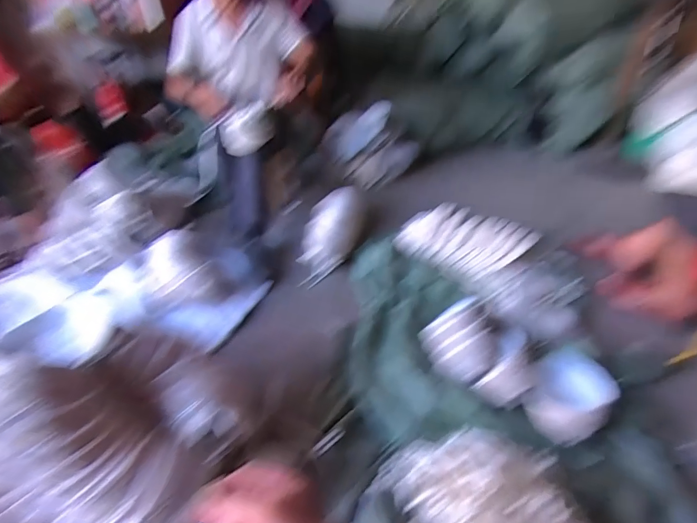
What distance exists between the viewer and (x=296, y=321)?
4.062 feet

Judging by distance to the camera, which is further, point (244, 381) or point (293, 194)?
point (293, 194)

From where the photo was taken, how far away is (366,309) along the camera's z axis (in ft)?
3.905

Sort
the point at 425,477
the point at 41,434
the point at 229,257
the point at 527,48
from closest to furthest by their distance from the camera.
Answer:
the point at 41,434
the point at 425,477
the point at 229,257
the point at 527,48

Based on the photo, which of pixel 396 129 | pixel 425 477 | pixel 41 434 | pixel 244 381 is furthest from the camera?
pixel 396 129

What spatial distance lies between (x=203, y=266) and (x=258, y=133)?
587 millimetres

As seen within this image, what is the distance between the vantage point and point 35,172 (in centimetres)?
154.8

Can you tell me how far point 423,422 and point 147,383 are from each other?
0.600 m

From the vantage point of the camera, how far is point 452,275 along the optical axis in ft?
4.496

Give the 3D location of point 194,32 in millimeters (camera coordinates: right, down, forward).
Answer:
(-655, -972, 1592)

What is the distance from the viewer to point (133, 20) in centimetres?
212.7

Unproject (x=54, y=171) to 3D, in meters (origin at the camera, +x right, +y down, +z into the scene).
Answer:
(-1.275, -0.388, 1.616)

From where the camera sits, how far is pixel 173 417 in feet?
2.160

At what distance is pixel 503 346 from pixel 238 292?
0.875 m

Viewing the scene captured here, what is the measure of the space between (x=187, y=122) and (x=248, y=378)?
1.796 m

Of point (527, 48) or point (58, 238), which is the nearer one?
point (58, 238)

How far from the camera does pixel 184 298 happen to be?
1269mm

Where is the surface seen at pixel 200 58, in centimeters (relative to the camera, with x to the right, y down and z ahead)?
(-63.8, -87.4, 161.6)

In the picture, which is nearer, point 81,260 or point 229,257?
point 81,260

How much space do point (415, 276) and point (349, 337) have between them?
389 millimetres

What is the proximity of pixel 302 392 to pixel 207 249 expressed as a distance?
96.5 centimetres

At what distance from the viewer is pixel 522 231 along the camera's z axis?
122.8cm

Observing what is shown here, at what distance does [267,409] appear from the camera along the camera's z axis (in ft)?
3.231
